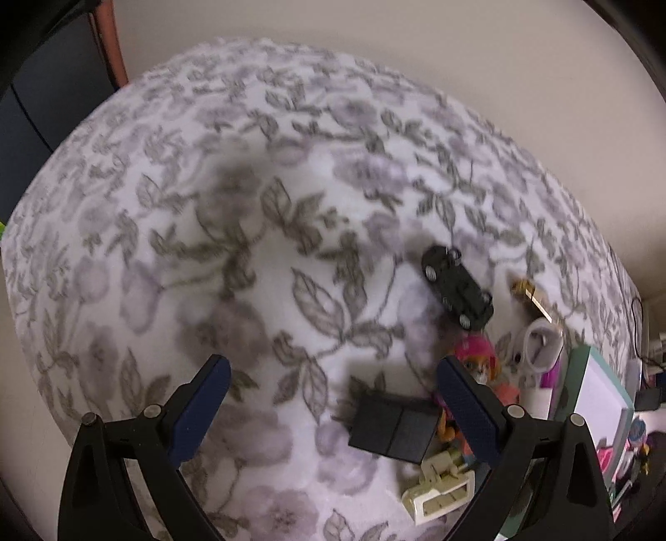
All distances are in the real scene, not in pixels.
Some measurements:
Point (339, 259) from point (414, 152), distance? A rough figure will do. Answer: 16 centimetres
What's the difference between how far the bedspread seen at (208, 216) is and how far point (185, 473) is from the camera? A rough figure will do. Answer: 7 centimetres
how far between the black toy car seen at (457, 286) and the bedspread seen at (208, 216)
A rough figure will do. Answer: 21 centimetres
